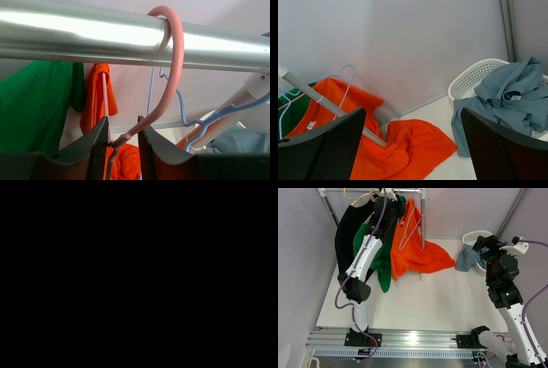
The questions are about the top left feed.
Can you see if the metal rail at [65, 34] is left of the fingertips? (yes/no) Yes
